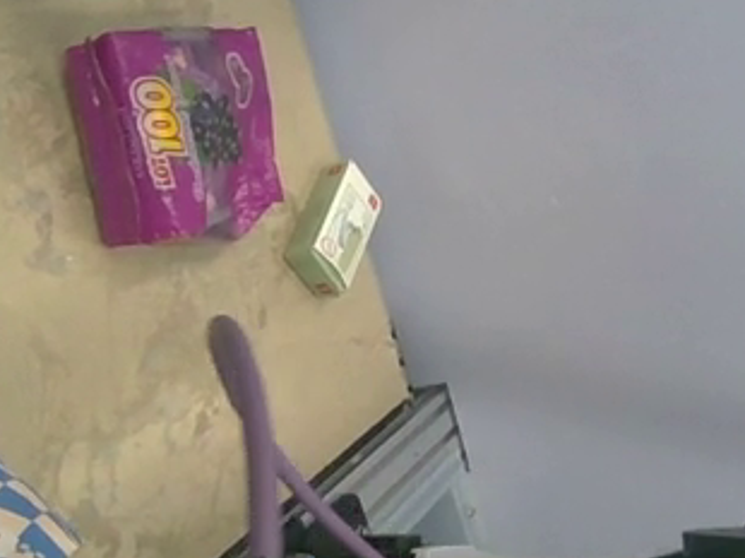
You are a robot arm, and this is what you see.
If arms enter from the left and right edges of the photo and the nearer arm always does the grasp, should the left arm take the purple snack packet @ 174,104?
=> yes
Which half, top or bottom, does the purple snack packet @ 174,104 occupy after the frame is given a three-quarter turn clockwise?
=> bottom
